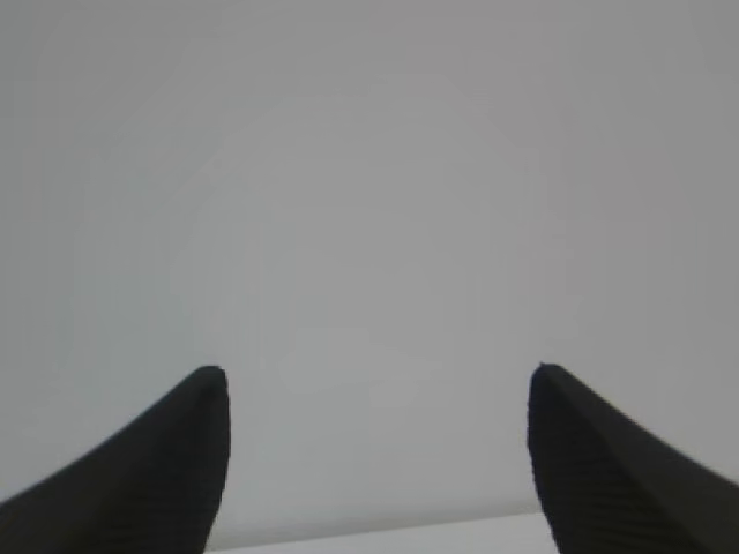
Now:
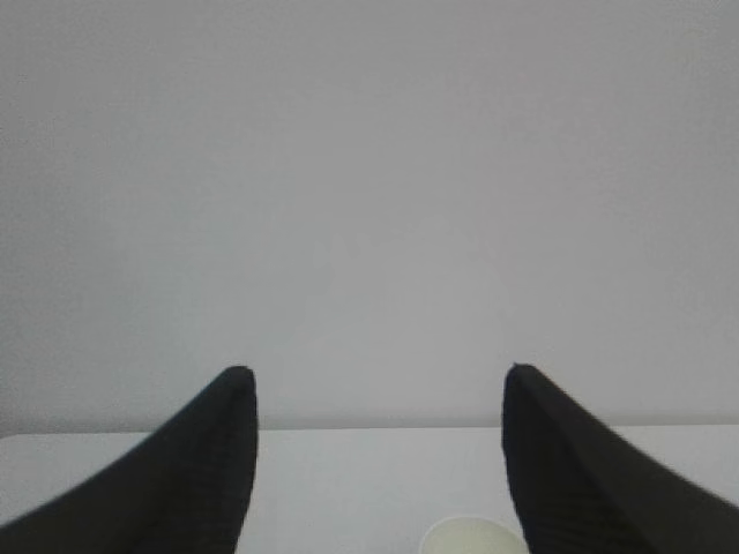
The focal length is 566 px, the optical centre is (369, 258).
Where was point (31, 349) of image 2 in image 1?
out of view
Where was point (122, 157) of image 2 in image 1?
out of view
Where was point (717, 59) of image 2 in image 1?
[573, 77]
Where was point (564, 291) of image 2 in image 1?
[425, 345]
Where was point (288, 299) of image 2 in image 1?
[32, 361]
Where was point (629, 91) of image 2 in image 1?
[488, 102]
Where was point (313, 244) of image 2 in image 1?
[79, 273]
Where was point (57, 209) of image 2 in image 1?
out of view
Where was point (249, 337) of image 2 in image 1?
out of view
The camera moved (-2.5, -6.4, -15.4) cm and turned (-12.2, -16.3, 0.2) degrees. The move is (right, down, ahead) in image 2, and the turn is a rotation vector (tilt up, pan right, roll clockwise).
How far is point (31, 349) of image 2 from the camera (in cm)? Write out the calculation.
Match in image 1: out of view, so can't triangulate
Estimated depth ≈ 62.2 cm
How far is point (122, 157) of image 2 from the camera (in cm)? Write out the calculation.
Match in image 1: out of view, so can't triangulate
Estimated depth ≈ 54.1 cm
